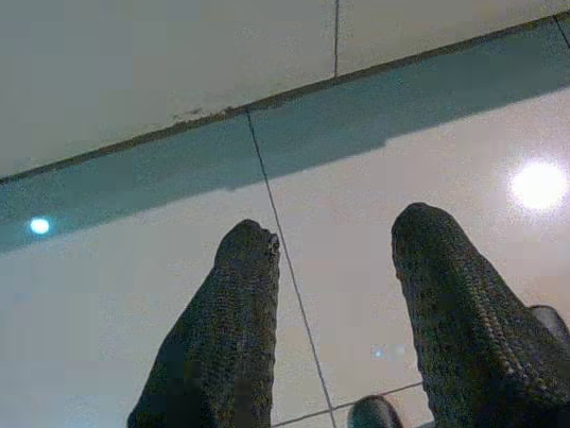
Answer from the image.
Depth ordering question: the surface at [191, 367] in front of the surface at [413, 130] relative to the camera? yep
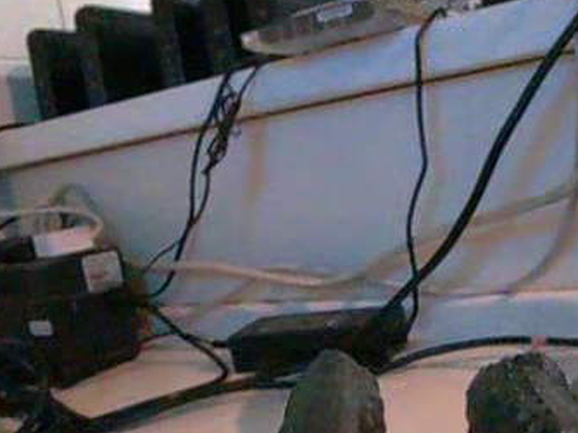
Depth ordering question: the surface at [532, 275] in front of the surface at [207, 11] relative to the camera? yep
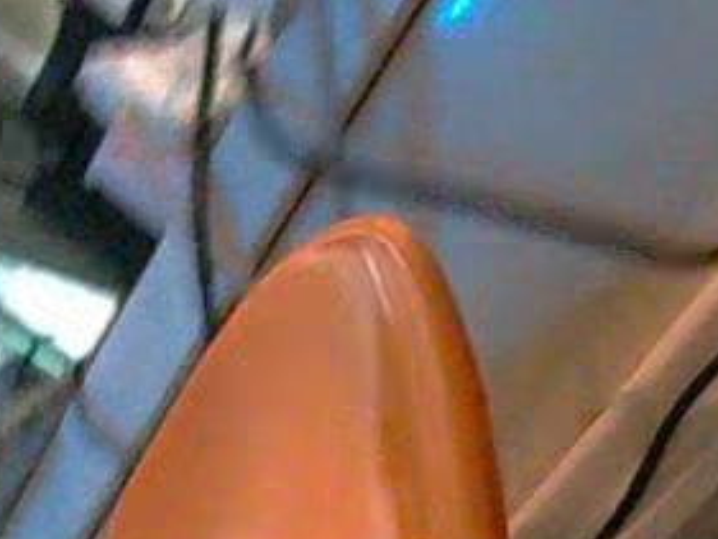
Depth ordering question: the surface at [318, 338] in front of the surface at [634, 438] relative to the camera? yep
